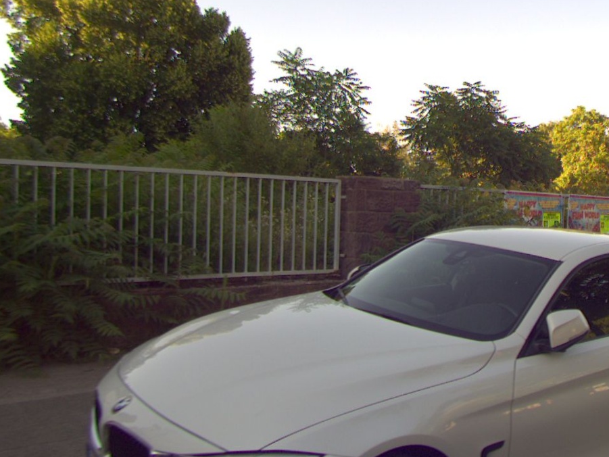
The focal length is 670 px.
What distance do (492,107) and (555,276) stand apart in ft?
63.3

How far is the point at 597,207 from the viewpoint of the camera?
1080 cm

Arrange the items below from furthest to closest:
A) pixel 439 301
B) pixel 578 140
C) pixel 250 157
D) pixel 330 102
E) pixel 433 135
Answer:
pixel 578 140, pixel 330 102, pixel 433 135, pixel 250 157, pixel 439 301

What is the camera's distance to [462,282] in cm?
457

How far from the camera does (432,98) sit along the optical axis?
21225 mm

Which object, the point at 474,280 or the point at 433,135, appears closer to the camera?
the point at 474,280

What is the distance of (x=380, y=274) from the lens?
4.16 meters

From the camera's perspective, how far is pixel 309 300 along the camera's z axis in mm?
3616

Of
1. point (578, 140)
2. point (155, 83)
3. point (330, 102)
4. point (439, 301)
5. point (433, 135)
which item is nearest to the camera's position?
point (439, 301)

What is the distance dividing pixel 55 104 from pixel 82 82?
2666 mm

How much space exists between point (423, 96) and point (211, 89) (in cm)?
2967

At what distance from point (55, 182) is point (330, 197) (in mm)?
3002

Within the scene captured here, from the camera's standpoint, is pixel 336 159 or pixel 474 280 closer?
pixel 474 280

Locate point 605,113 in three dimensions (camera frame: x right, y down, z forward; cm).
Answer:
(3247, -1201, 6836)

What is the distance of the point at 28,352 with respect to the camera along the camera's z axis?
6.04 meters

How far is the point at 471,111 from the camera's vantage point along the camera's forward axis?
71.4 ft

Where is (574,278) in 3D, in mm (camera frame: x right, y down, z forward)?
(1314, 237, 3098)

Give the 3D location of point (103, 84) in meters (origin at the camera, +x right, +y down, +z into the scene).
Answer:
(-12.67, -8.93, 46.39)

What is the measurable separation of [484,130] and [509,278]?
58.4 feet

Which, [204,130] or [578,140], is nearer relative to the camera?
[204,130]

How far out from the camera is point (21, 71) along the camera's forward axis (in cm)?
4953

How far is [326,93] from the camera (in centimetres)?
2264

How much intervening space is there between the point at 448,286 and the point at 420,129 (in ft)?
56.0
